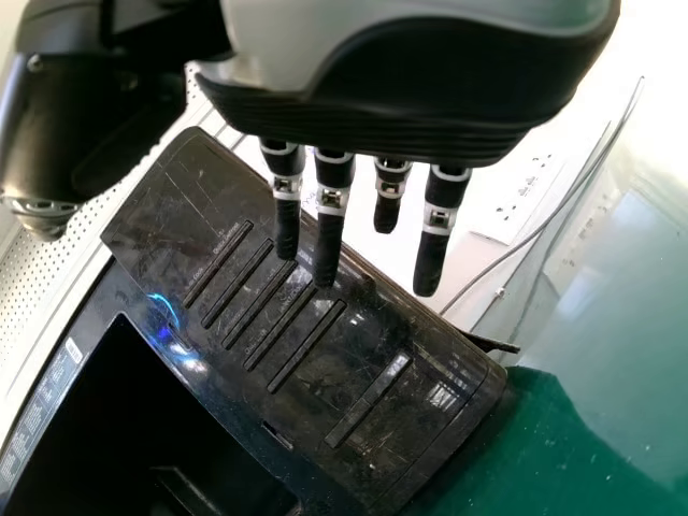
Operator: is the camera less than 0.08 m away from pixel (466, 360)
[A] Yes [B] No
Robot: B
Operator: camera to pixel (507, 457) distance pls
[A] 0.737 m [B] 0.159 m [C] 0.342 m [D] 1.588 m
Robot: B
